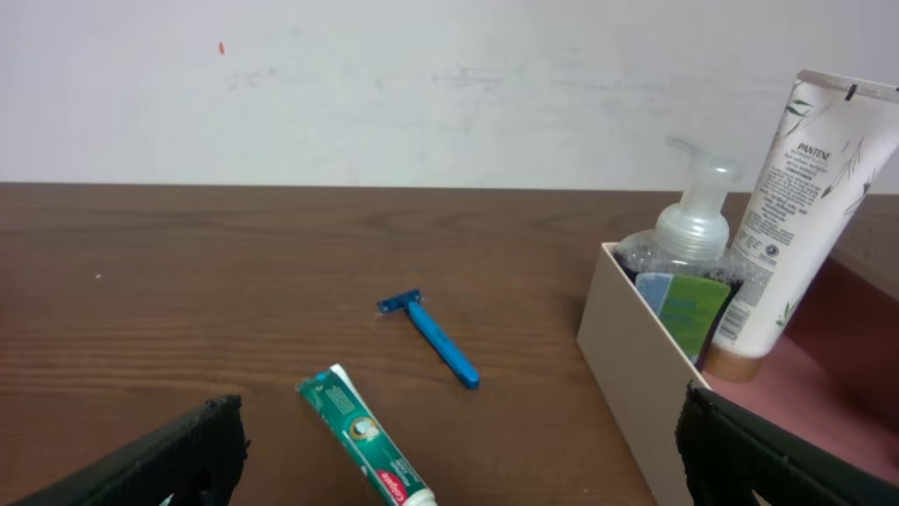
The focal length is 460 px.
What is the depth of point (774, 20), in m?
0.54
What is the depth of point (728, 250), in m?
0.30
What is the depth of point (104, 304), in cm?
38.2
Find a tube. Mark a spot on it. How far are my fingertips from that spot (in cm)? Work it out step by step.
Where the fingertips would meet: pixel (447, 415), depth ≈ 9.5 cm
Tube: pixel (835, 142), depth ≈ 25.4 cm
Forward = object depth - fingertip depth = 25.4 - 9.5 = 15.9 cm
Right of the fingertips ≈ 21.7 cm
Down from the fingertips ≈ -9.6 cm
Straight-line distance = √(forward² + right² + down²) = √(15.9² + 21.7² + (-9.6)²) = 28.6 cm
